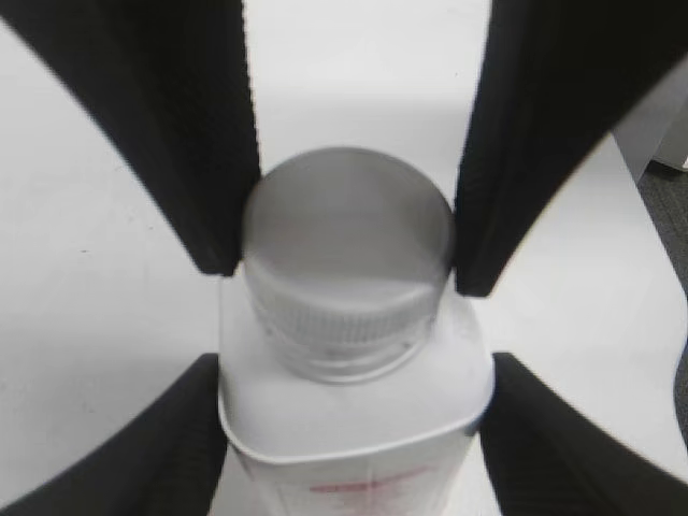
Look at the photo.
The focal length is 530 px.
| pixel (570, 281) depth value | 20.1 cm. |
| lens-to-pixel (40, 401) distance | 17.5 cm. |
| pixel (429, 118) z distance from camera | 26.6 cm. |
